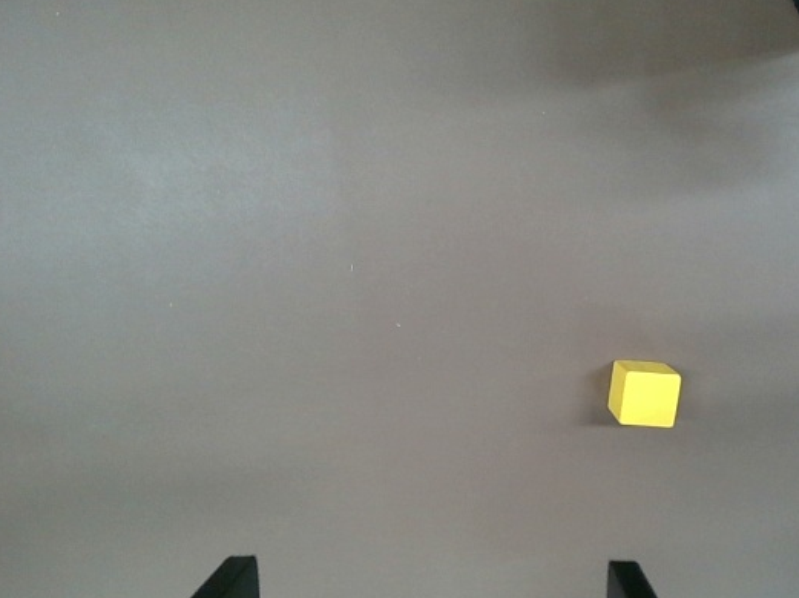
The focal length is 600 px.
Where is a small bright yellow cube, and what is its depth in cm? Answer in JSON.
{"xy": [646, 388], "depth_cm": 50.6}
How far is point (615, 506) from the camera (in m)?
0.592
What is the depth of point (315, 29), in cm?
49.5
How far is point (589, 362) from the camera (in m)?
0.560
